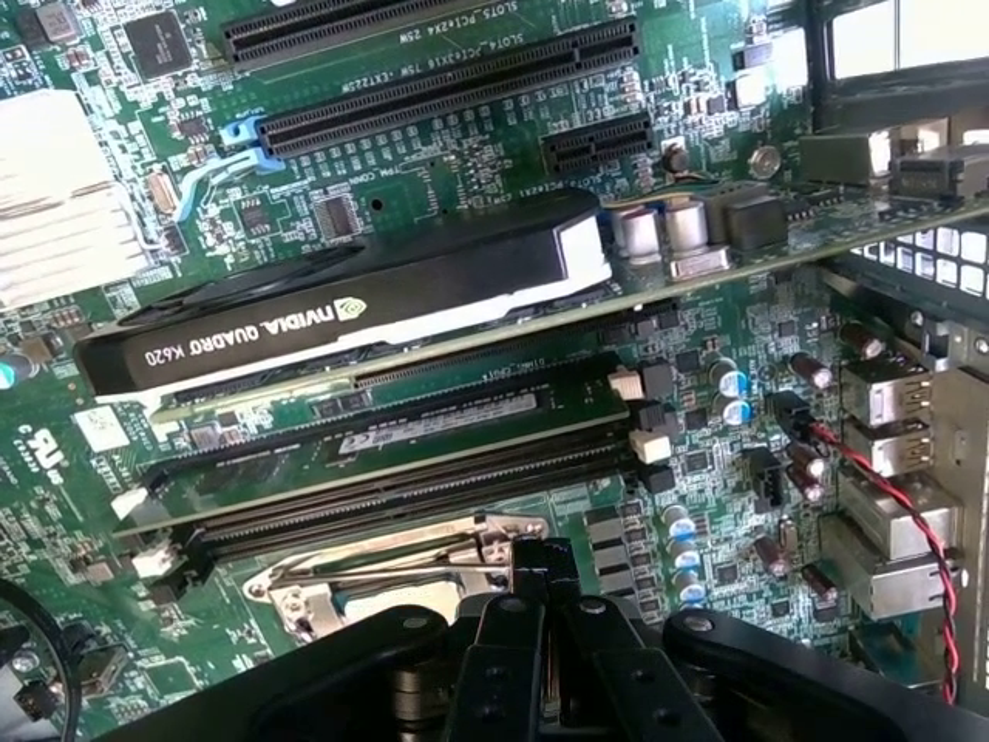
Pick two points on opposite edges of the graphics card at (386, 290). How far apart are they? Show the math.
Physical size ≈ 8.7 cm
Endpoints: (84, 372), (599, 234)
Size in pixels = √((599 - 84)² + (372 - 234)²) = 533 px
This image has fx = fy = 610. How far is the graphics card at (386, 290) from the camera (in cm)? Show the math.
Depth = focal length · physical size / size in pixels = 610 · 8.7 / 533 = 10.0 cm
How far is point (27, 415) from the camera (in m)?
0.176
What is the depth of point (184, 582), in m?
0.181
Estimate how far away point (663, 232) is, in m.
0.106
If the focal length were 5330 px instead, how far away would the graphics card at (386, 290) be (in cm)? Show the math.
Depth = focal length · physical size / size in pixels = 5330 · 8.7 / 533 = 87.0 cm
